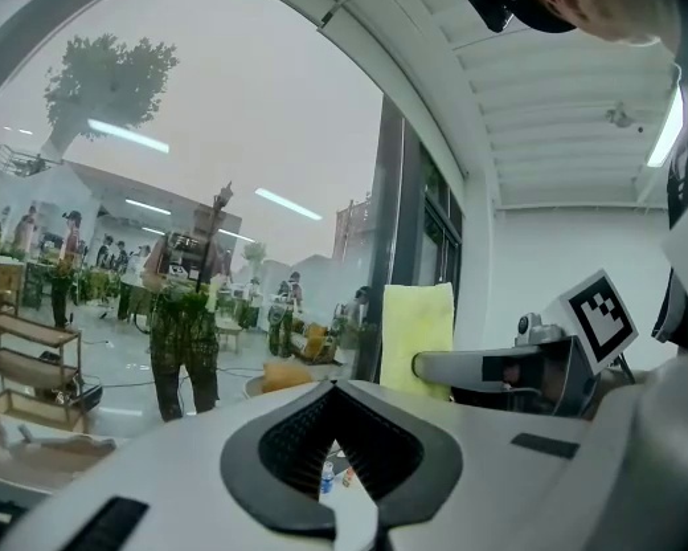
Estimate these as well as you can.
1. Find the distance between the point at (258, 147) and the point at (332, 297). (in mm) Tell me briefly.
About 745 mm, straight-line.
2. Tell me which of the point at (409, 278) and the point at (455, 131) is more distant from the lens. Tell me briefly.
The point at (455, 131) is the more distant one.
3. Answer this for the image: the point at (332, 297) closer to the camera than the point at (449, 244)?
Yes.
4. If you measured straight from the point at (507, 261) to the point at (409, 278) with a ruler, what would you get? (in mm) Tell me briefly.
Roughly 2150 mm.
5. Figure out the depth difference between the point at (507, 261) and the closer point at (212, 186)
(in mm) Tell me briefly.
Looks like 1554 mm.
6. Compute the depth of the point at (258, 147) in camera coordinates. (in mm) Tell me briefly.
Roughly 703 mm from the viewpoint.
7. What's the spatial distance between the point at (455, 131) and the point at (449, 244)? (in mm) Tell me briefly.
It comes to 895 mm.
